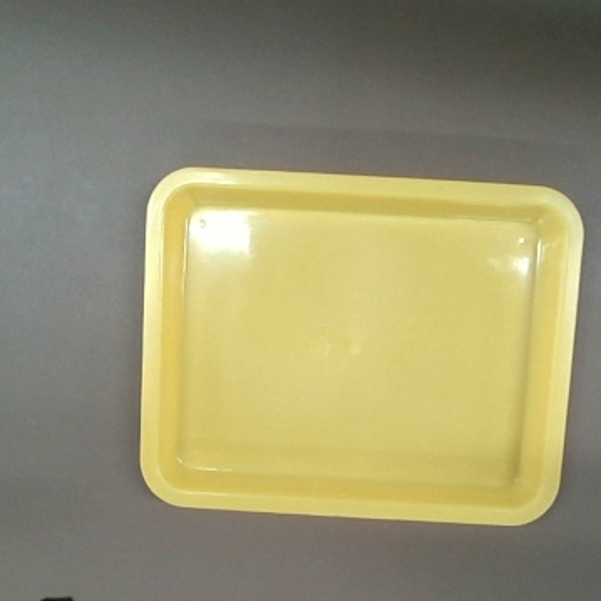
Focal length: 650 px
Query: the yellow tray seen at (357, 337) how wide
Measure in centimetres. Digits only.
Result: 33.6
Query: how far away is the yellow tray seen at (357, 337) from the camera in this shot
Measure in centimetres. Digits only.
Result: 53.0
